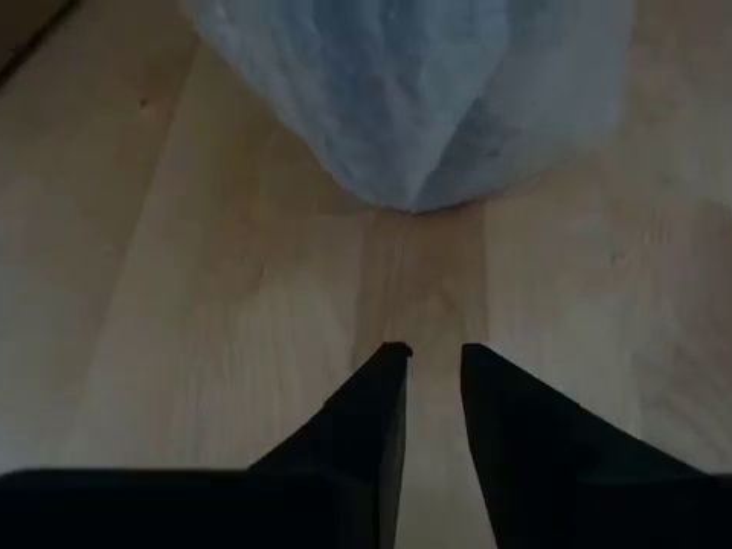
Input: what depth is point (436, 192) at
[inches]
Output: 6.4
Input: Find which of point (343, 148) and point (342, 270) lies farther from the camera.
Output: point (342, 270)
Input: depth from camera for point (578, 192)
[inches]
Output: 6.9
